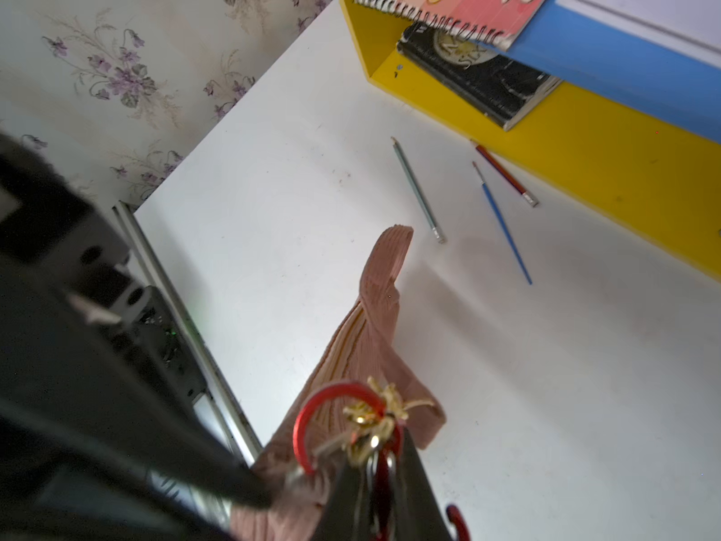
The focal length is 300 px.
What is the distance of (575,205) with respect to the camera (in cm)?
32.7

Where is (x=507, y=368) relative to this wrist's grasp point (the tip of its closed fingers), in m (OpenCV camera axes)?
(0.148, 0.044, 0.213)

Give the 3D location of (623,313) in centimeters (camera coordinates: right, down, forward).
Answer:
(26.1, 3.9, 28.6)

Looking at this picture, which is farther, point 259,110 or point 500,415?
point 259,110

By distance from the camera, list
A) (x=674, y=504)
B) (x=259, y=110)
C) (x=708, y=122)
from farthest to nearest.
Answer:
(x=259, y=110)
(x=674, y=504)
(x=708, y=122)

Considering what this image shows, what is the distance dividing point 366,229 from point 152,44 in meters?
0.450

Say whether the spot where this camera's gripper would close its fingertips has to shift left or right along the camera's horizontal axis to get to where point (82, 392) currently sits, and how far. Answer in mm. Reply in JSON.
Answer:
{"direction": "left", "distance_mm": 64}

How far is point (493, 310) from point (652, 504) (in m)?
0.194

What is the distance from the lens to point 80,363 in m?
0.067

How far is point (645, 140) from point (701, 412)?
25.5cm

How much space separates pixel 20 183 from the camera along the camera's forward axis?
7.6 cm

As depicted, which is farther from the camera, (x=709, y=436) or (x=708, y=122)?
(x=709, y=436)

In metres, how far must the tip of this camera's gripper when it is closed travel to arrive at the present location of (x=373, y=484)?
0.024

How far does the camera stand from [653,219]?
0.291 meters

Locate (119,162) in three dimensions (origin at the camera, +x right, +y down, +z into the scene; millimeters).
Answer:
(-434, -182, 568)

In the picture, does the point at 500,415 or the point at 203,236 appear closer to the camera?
the point at 500,415

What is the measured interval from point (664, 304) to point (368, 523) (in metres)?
0.363

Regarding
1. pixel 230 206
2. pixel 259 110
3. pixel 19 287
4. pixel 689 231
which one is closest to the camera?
pixel 19 287

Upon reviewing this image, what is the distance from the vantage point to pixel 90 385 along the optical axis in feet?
0.222

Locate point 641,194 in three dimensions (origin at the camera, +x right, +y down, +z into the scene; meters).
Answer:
(0.293, -0.074, 0.300)

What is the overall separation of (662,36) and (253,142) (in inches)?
20.29

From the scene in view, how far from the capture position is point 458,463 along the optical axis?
0.300 meters

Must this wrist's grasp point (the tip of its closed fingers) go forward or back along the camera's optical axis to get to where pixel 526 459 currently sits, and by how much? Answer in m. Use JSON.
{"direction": "forward", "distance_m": 0.187}

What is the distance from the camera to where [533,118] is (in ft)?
1.183

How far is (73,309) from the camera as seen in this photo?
6.9 centimetres

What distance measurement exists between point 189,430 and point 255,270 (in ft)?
1.285

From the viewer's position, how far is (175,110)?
571 mm
